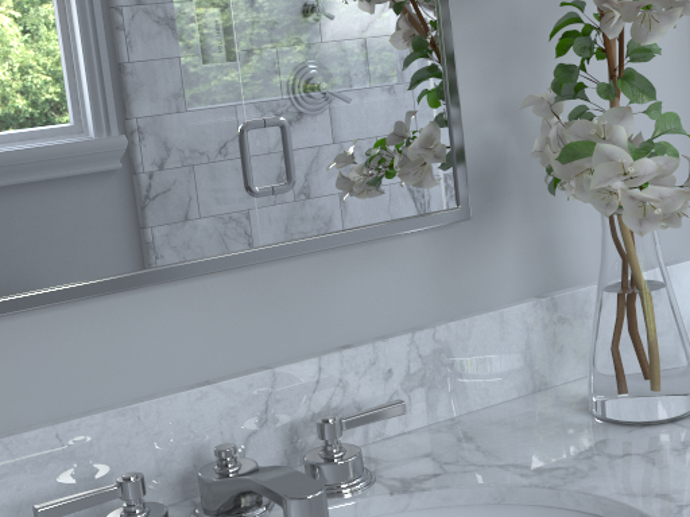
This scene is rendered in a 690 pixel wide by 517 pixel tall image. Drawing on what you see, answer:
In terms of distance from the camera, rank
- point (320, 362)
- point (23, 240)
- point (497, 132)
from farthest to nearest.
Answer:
point (497, 132) > point (320, 362) > point (23, 240)

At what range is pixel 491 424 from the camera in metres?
1.33

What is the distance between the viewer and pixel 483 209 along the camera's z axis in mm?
1382

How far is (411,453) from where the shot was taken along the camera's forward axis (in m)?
1.27

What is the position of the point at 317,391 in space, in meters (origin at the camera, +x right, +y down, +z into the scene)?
(-0.03, 0.14, 1.27)

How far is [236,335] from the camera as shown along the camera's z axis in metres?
1.24

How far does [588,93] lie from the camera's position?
56.8 inches

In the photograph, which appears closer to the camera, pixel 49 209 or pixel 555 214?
pixel 49 209

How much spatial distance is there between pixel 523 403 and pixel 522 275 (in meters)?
0.15

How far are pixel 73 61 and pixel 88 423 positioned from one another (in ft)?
1.12

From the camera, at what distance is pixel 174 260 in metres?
1.17

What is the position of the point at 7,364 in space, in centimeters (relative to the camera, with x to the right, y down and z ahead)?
(-31, 10, 113)

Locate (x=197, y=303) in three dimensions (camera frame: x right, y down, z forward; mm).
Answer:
(-148, 45, 1217)

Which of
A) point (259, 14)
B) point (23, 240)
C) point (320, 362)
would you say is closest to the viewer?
point (23, 240)

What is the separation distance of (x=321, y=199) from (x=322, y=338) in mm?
154

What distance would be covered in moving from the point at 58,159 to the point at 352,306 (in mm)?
366

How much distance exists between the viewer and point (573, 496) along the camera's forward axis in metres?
1.11

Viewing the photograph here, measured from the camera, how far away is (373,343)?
130cm

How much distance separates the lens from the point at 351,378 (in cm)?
129

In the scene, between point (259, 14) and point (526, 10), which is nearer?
point (259, 14)

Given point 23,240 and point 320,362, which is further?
point 320,362

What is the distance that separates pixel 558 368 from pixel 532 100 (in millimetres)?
334

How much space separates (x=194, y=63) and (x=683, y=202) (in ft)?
1.59
